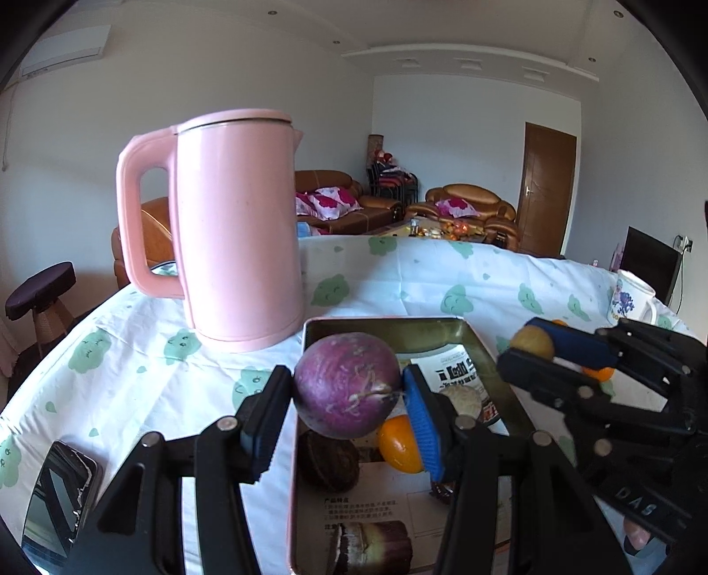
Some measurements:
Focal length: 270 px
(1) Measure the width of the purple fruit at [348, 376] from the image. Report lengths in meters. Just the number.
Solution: 0.044
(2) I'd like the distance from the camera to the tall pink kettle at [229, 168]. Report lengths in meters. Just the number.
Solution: 0.187
